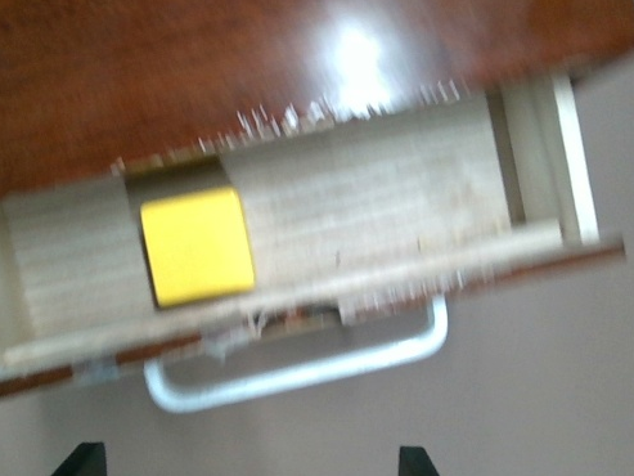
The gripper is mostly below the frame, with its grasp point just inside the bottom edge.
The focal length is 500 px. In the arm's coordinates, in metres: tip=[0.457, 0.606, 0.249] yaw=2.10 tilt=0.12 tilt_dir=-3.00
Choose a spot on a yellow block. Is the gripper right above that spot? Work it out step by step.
Yellow block: pixel (197, 246)
Spot straight below the gripper: (259, 387)
Offset right in the picture ≈ -0.029 m
Offset up in the picture ≈ 0.075 m
Picture right, in the arm's axes = (cos(yaw), sin(yaw)) = (cos(2.10), sin(2.10)) = (-0.505, 0.863)
Picture up, in the arm's axes = (-sin(yaw), cos(yaw)) = (-0.863, -0.505)
Move = offset right · picture right + offset up · picture up = -0.029 · (-0.505, 0.863) + 0.075 · (-0.863, -0.505) = (-0.050, -0.063) m
Target = tip + move = (0.457, 0.606) + (-0.050, -0.063) = (0.407, 0.543) m
Distance to move = √((-0.050)² + (-0.063)²) = 0.080 m
Lined up (within 0.02 m)? 0.080 ≥ 0.02, so no
